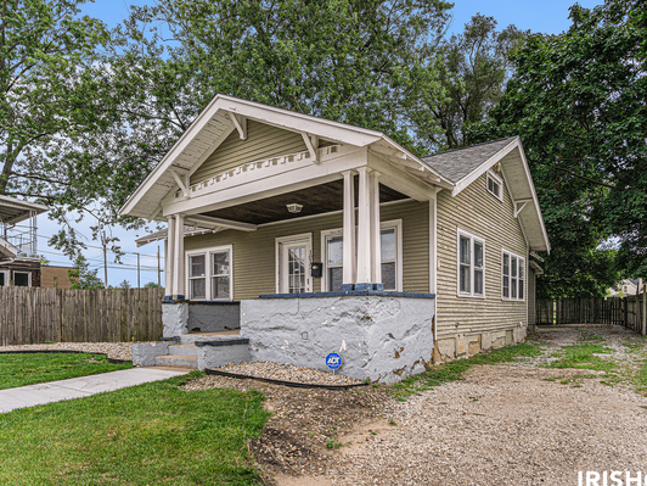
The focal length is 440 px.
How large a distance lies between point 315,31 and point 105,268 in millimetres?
13014

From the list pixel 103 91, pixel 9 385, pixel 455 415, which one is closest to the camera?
pixel 455 415

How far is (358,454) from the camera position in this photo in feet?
12.5

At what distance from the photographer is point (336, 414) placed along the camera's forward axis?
4823 millimetres

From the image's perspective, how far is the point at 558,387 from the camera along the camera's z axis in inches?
248

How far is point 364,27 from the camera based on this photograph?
1982 centimetres

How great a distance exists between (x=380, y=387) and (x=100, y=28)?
62.5 feet

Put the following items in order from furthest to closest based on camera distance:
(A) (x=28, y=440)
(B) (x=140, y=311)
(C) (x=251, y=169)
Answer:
(B) (x=140, y=311), (C) (x=251, y=169), (A) (x=28, y=440)

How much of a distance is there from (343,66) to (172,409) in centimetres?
1659

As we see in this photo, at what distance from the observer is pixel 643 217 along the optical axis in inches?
509

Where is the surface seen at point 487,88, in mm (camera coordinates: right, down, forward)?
(8739, -8245, 23441)

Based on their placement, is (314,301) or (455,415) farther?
(314,301)

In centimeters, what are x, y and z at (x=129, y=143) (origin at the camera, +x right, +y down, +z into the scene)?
(-780, -401, 1804)

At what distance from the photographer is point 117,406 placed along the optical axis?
490 cm

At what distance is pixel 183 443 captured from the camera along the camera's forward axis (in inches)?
147

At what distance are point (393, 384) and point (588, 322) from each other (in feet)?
57.3

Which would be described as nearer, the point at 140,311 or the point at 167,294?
the point at 167,294

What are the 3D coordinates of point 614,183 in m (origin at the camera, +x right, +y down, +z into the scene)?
(10.93, -2.23, 16.34)

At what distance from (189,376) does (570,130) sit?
16.2 meters

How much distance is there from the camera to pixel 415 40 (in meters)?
20.7

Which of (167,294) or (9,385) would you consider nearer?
(9,385)

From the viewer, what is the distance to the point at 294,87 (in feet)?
56.9

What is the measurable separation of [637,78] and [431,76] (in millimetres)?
7141
